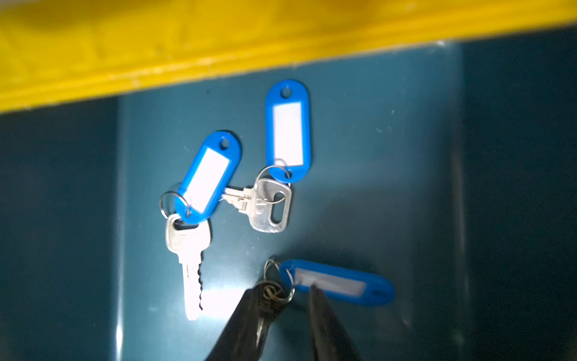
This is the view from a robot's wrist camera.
Query: In standard image coordinates, where y grows downward, which of the blue tag near (287, 97) or the blue-tagged key near (217, 158) has the larger y value?
Result: the blue-tagged key
Query: With scissors working down from the picture's top, which of the blue-tagged key near (217, 158) or the blue tag near (287, 97) do they reach first?
Result: the blue tag
